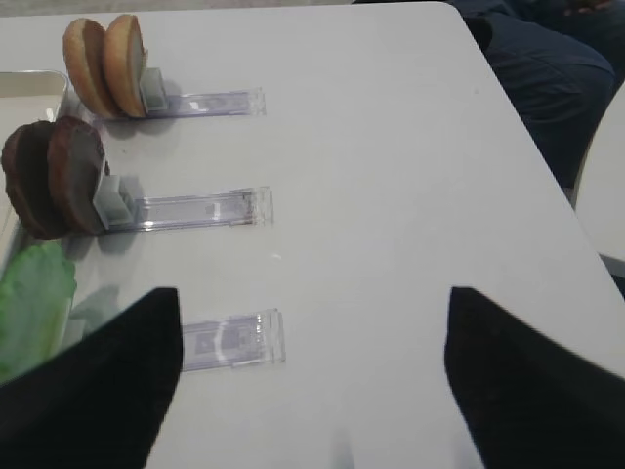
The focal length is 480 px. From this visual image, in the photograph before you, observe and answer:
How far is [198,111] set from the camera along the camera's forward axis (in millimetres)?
504

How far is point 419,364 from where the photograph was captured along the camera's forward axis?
1.104 feet

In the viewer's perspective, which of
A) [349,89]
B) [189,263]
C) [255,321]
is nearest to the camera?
[255,321]

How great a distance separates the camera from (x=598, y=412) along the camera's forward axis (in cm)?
6.5

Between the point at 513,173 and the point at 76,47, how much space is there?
1.345ft

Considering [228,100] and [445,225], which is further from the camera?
[228,100]

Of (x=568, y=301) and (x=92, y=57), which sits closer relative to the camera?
(x=568, y=301)

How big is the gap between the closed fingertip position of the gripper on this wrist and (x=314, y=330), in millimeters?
235

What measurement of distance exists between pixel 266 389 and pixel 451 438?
124 millimetres

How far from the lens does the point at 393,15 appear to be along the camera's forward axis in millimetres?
639

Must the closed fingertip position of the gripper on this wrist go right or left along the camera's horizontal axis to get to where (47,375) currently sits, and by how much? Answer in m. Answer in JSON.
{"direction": "left", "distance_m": 0.043}

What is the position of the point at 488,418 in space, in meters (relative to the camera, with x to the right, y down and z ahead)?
(0.035, 0.041, 0.098)

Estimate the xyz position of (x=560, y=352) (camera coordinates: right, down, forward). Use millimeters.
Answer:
(44, 24, 87)

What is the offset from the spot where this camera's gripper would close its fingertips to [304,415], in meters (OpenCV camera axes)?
(-0.007, 0.103, 0.191)

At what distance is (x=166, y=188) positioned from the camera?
1.433ft

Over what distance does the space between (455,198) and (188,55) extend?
0.35 meters

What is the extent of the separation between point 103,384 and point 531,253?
38.2cm

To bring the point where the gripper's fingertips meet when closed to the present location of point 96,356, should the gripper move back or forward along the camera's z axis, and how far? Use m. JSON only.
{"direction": "back", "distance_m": 0.038}

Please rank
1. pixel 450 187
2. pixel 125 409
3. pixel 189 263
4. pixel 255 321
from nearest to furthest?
pixel 125 409 → pixel 255 321 → pixel 189 263 → pixel 450 187

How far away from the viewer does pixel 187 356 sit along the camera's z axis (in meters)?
0.34

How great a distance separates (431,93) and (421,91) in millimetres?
11

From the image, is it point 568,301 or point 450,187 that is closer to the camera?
point 568,301

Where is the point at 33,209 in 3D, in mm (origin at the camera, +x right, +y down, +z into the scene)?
(-199, -7, 340)

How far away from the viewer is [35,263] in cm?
27.9

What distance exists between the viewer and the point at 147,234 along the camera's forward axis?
1.325 ft

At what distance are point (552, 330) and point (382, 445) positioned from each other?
154 mm

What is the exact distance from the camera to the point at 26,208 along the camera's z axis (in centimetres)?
33.6
